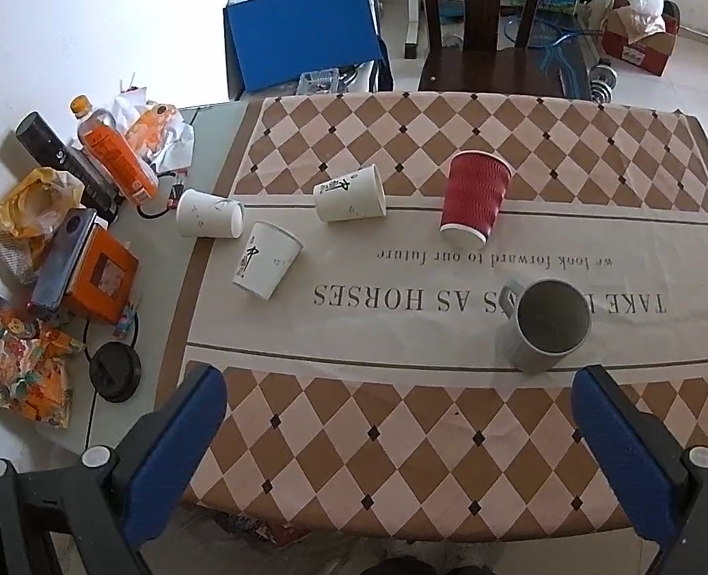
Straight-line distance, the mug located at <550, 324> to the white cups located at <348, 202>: 0.298 metres.
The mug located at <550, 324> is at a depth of 0.444 metres.
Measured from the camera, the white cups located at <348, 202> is 0.547 metres away.
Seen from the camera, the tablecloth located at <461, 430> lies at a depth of 0.454 metres.
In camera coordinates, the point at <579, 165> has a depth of 0.575 metres.
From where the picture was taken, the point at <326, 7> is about 1.052 metres away.
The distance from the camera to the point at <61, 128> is 0.562 metres.
